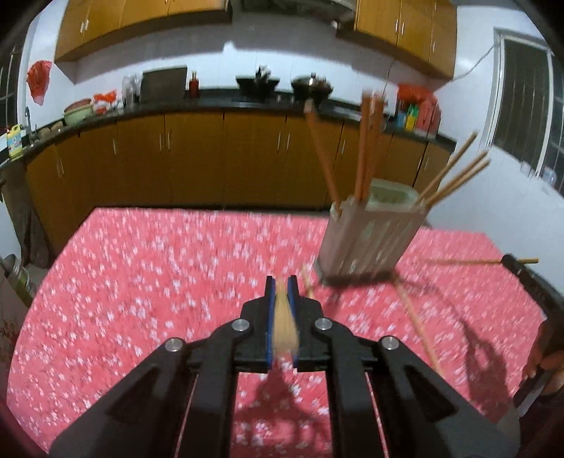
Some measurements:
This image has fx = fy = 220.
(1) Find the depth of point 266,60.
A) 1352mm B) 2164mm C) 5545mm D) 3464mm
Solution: A
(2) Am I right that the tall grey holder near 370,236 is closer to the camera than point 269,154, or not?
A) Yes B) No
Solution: A
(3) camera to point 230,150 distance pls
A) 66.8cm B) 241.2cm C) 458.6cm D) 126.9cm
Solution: D
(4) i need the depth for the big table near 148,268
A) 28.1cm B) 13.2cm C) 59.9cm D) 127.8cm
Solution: A
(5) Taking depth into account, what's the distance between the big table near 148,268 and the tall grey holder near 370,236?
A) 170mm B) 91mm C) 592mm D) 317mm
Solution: D
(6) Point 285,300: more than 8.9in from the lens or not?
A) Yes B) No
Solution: B
